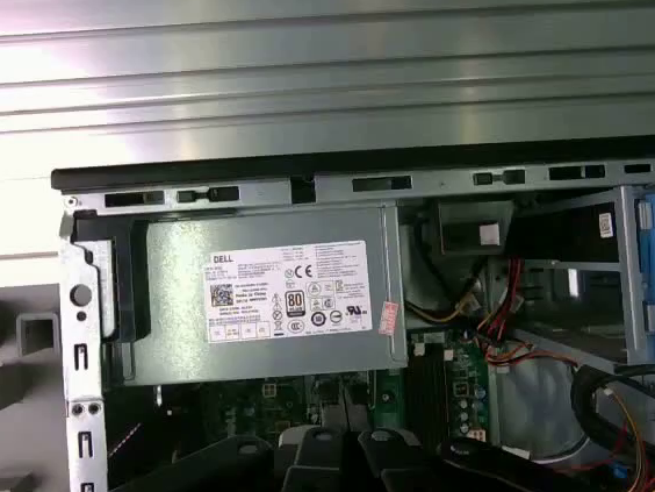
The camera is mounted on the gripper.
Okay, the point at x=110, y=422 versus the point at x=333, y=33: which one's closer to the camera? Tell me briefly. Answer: Going with the point at x=110, y=422.
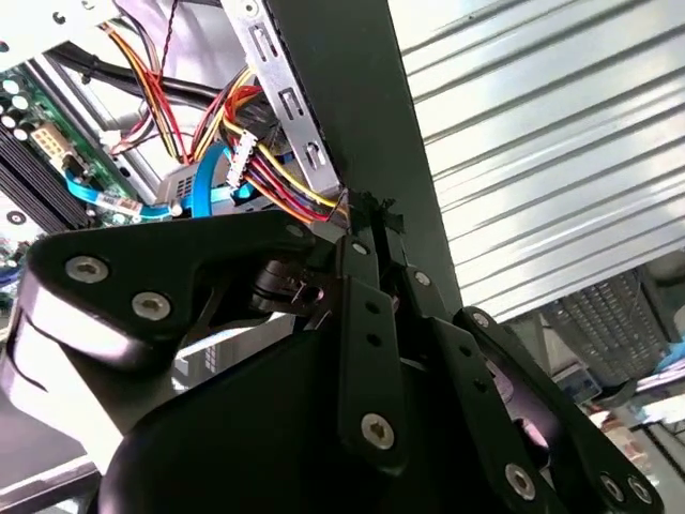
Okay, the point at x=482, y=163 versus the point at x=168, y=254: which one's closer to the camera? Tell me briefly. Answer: Going with the point at x=168, y=254.
